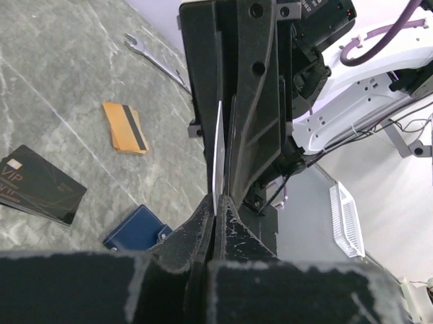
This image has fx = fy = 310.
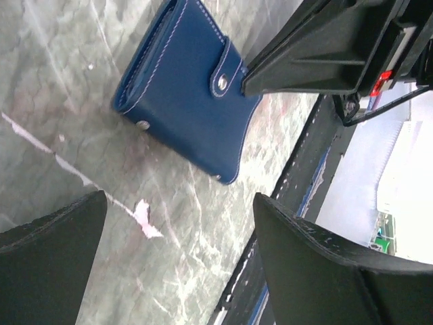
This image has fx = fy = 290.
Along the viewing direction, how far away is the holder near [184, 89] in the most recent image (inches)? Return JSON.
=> {"estimate_in": 6.4}
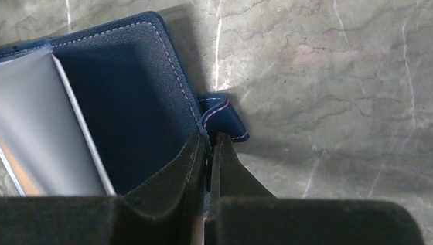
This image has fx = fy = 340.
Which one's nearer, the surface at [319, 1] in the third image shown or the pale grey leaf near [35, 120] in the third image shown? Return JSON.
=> {"estimate": "surface at [319, 1] in the third image shown"}
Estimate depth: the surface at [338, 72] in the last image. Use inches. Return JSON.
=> {"estimate_in": 4.8}
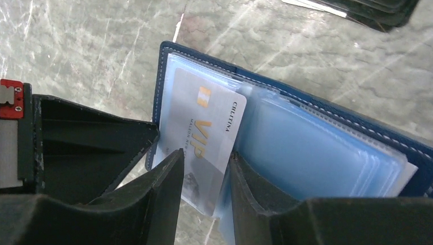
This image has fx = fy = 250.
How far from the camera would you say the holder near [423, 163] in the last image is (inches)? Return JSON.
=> {"estimate_in": 3.9}
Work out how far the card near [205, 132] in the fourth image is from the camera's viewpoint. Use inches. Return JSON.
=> {"estimate_in": 5.8}
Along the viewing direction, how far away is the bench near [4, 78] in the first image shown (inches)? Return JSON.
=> {"estimate_in": 15.1}
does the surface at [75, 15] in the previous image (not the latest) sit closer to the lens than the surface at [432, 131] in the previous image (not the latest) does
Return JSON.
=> {"estimate": false}
